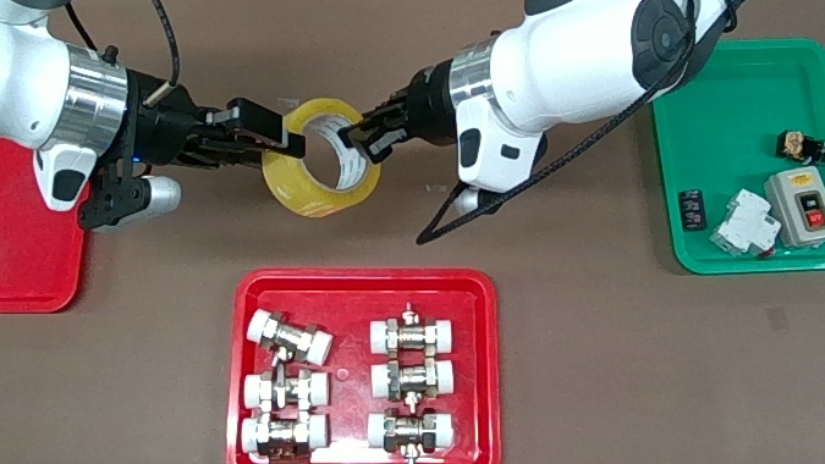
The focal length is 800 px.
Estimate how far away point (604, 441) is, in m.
1.00
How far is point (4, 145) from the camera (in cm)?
112.4
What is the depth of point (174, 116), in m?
0.66
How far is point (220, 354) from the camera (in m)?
1.03
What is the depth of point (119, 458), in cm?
99.2
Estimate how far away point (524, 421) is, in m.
1.00
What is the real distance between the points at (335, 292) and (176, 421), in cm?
25.6
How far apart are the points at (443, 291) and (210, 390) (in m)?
0.32
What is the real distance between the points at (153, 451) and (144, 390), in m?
0.08
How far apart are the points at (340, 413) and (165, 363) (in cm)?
23.5
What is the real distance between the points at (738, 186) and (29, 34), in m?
0.91
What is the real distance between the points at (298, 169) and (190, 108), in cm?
13.1
